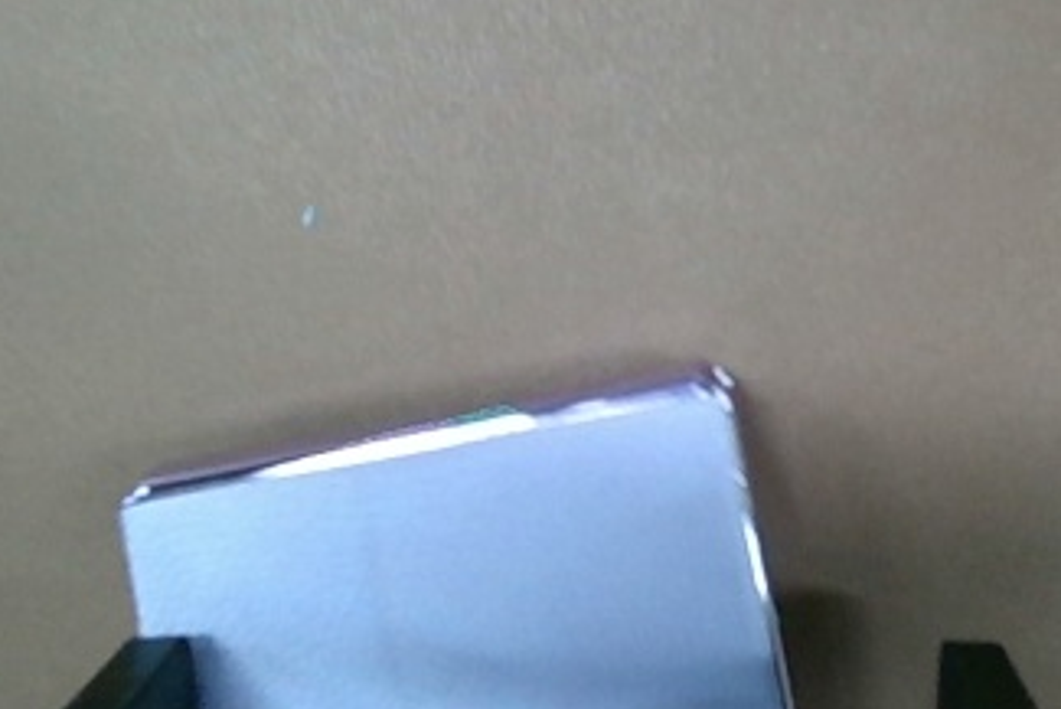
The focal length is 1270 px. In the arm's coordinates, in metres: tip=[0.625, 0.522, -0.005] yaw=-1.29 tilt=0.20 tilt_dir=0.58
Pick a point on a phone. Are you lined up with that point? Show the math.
Phone: at (478, 681)
Spot straight below the gripper: (581, 671)
Error right in the picture ≈ -0.009 m
Error up in the picture ≈ 0.004 m
Picture right, in the arm's axes = (cos(yaw), sin(yaw)) = (cos(-1.29), sin(-1.29)) = (0.277, -0.961)
Picture up, in the arm's axes = (-sin(yaw), cos(yaw)) = (0.961, 0.277)
Move = error right * picture right + error up * picture up = -0.009 * (0.277, -0.961) + 0.004 * (0.961, 0.277) = (0.001, 0.010) m
New position = tip + move = (0.625, 0.522) + (0.001, 0.010) = (0.626, 0.532) m
Distance to move = sqrt(0.001^2 + 0.010^2) = 0.010 m
Lined up (within 0.02 m)? 0.010 < 0.02, so yes
